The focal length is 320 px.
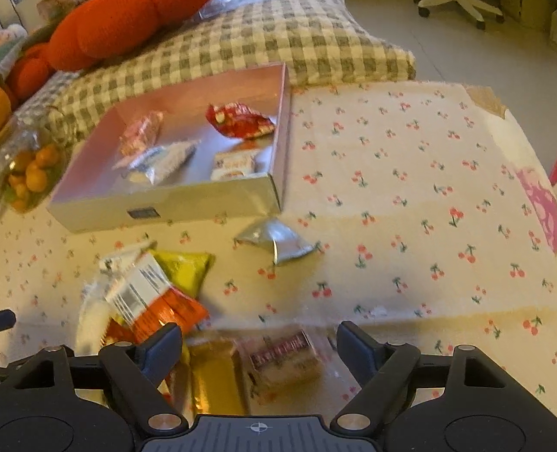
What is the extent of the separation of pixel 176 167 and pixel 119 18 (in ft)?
0.930

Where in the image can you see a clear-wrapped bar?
(284, 358)

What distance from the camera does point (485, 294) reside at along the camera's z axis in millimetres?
187

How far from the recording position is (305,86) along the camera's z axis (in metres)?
0.385

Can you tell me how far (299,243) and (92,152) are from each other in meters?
0.295

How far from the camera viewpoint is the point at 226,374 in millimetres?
171

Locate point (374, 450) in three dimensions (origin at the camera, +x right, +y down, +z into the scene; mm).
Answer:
(18, 40, 46)

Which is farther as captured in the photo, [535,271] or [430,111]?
[430,111]

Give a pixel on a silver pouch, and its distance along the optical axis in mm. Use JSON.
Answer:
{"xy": [276, 239], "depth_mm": 226}

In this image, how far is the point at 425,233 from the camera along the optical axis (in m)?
0.226

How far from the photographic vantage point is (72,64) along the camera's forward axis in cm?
40.5

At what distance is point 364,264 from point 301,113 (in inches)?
7.93

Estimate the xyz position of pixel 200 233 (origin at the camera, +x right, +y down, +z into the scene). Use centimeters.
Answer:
(-6.6, 0.6, 26.8)

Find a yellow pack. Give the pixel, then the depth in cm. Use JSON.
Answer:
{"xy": [185, 267], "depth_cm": 23.1}

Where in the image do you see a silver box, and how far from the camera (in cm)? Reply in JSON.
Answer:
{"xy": [215, 207], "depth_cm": 26.3}

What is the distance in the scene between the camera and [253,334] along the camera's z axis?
205 mm

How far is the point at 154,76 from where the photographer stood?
15.66 inches

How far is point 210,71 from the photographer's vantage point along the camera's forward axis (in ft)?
1.269

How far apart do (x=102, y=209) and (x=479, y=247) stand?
1.070 feet

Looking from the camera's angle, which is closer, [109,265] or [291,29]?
[109,265]

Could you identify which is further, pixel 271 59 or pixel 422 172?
pixel 271 59
